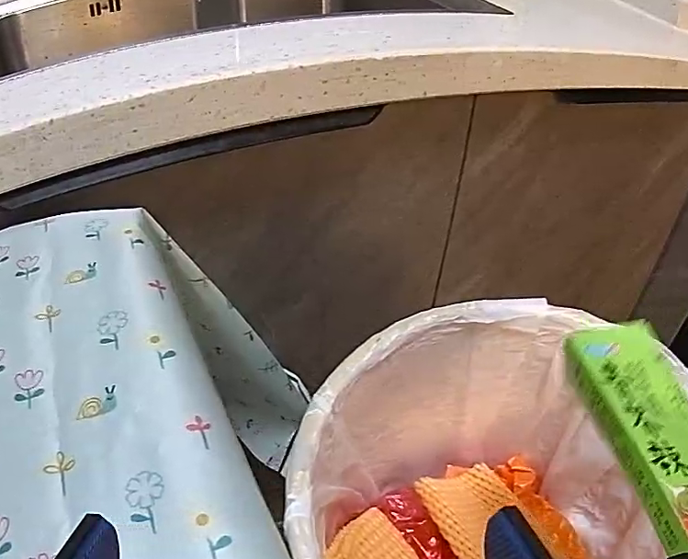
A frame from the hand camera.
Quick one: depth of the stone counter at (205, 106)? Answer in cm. 35.5 centimeters
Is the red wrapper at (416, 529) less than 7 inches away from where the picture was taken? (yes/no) no
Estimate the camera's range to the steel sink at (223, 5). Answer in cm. 74.5 centimeters
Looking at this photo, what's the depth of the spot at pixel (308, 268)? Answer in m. 0.514 meters
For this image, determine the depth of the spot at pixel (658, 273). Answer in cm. 89.6 centimeters
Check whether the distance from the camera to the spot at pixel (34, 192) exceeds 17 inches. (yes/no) no
